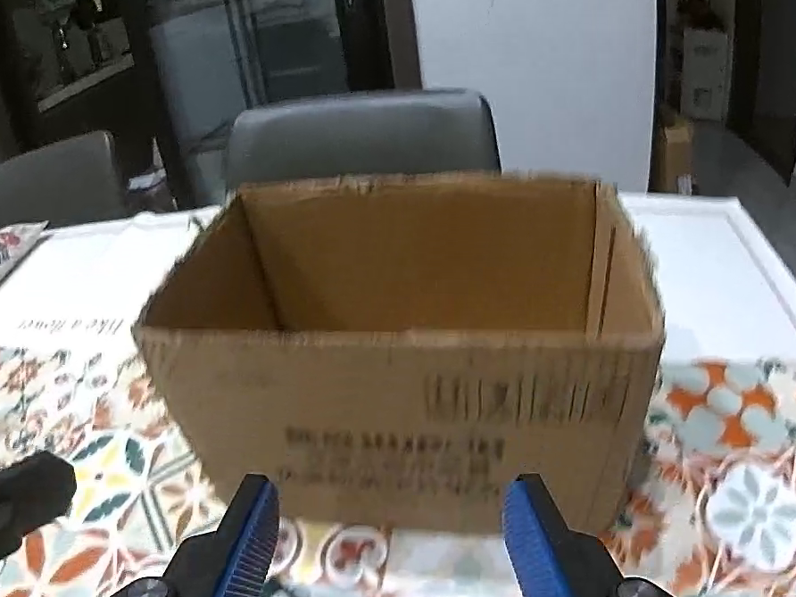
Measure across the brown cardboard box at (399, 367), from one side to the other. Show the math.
Actual span ≈ 20.1 cm
Opposite edges: (399, 177), (399, 525)
Span in the image = 525 − 177 = 348 px
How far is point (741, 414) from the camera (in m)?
0.33
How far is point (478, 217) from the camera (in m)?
0.32
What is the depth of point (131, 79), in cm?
226.8
